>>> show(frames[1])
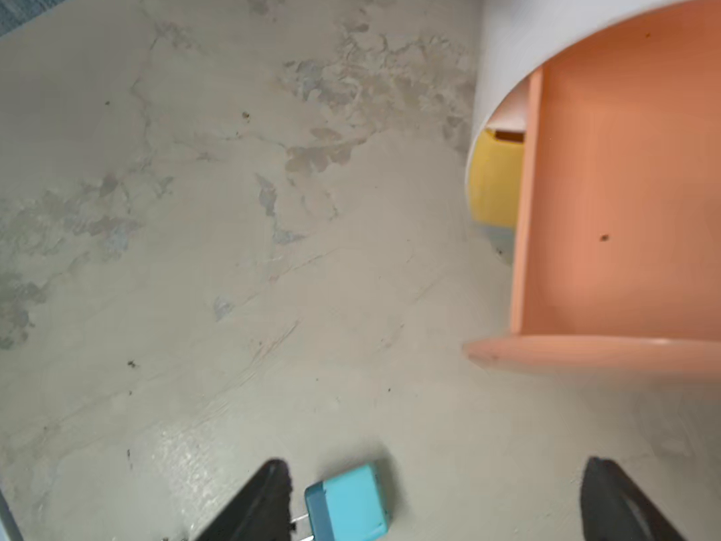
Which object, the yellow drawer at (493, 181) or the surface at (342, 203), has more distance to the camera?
the surface at (342, 203)

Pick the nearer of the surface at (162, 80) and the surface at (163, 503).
the surface at (163, 503)

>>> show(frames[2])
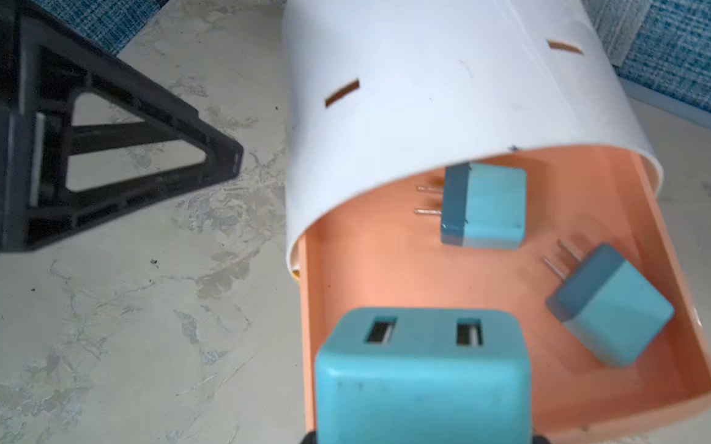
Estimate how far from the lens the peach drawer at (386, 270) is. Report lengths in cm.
24.0 centimetres

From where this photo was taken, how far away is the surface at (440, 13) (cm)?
20.8 centimetres

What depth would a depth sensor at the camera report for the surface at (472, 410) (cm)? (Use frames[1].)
32.8 centimetres

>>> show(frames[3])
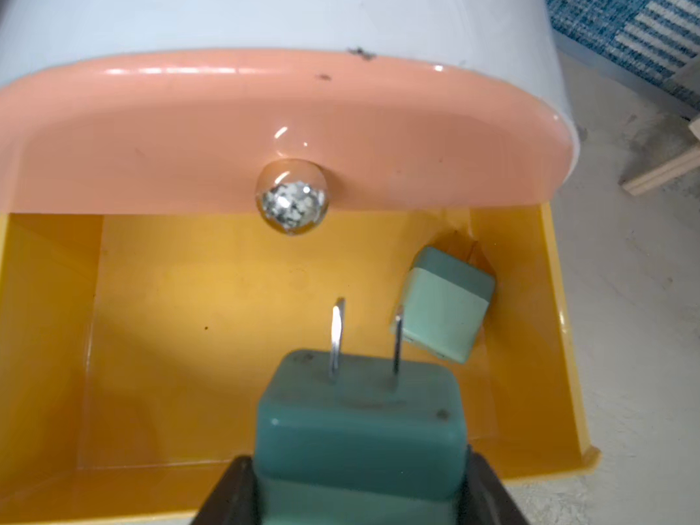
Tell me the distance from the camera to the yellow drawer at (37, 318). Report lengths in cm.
18.5 centimetres

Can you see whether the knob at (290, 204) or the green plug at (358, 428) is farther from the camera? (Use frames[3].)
the knob

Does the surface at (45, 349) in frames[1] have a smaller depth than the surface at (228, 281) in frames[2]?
yep

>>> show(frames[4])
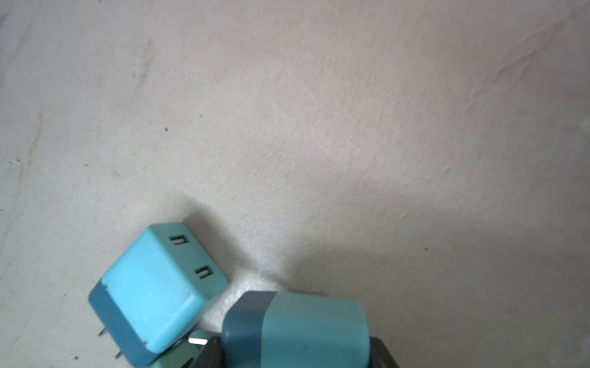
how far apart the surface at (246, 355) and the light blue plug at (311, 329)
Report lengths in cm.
1.9 centimetres

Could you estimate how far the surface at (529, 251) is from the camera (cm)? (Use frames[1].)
15.1 centimetres

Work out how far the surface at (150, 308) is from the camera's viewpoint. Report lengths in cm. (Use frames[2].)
47.6 centimetres

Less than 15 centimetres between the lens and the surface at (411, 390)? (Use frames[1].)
nope

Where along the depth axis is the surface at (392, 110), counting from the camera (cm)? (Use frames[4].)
11.9 centimetres

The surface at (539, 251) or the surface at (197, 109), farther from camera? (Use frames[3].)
the surface at (539, 251)

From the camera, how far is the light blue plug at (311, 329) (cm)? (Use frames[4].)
7.4 centimetres

